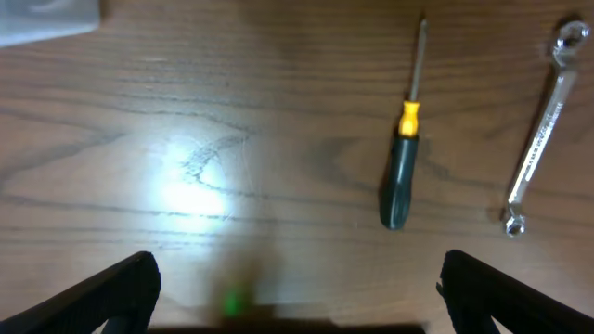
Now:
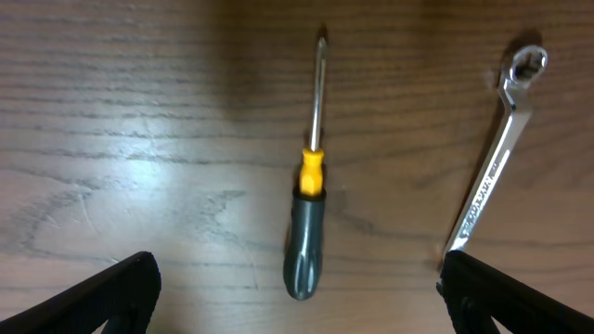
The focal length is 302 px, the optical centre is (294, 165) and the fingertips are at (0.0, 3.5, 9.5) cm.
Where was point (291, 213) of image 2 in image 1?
[390, 154]
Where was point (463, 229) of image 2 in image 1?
[522, 179]
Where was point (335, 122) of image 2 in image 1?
[425, 82]
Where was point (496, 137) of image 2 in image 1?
[547, 97]
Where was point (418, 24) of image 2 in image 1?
[487, 9]
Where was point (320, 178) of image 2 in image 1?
[417, 123]
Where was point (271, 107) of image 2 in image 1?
[380, 71]
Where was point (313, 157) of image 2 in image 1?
[412, 105]
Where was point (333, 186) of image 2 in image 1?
[421, 134]
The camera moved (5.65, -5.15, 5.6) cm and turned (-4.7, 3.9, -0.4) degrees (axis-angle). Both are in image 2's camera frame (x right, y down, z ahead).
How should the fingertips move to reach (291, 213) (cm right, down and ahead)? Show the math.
Match in image 1: (390, 154)
Lens distortion: small
Without the rotation = (390, 154) rotated by (4.7, -3.9, 0.4) degrees = (368, 130)
Parallax in y = 130 - 213 = -83 px
Pixels from centre = 130 - 165 = -35 px
Depth = (focal length * move down - pixels from centre * move ahead) / parallax = (302 * (-5.15) - (-35) * 5.6) / (-83) = (-1555.3 - (-196)) / (-83) = -1359.3 / (-83) = 16.4 cm
Right of the camera = (x - centre x) * depth / focal length = (291 - 294) * 16.4 / 302 = -0.2 cm
Down from the camera = (y - centre y) * depth / focal length = (213 - 165) * 16.4 / 302 = 2.6 cm
From the fingertips = (right, down, depth) - fingertips = (-0.2, 2.6, 16.4) - (0.0, 3.5, 9.5) = (-0.2, -0.9, 6.9) cm
Between the fingers? no
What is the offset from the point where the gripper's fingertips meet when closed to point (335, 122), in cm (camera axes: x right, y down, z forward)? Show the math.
Match in image 1: (425, 82)
Lens distortion: small
Without the rotation = (425, 82) rotated by (4.7, -3.9, 0.4) degrees = (405, 58)
Parallax in x = 405 - 335 = 70 px
Pixels from centre = 405 - 294 = 111 px
Depth = (focal length * move right - pixels from centre * move ahead) / parallax = (302 * 5.65 - 111 * 5.6) / 70 = (1706.3 - 621.6) / 70 = 1084.7 / 70 = 15.5 cm
Right of the camera = (x - centre x) * depth / focal length = (335 - 294) * 15.5 / 302 = 2.1 cm
Down from the camera = (y - centre y) * depth / focal length = (122 - 165) * 15.5 / 302 = -2.2 cm
From the fingertips = (right, down, depth) - fingertips = (2.1, -2.2, 15.5) - (0.0, 3.5, 9.5) = (2.1, -5.7, 6.0) cm
Between the fingers? no
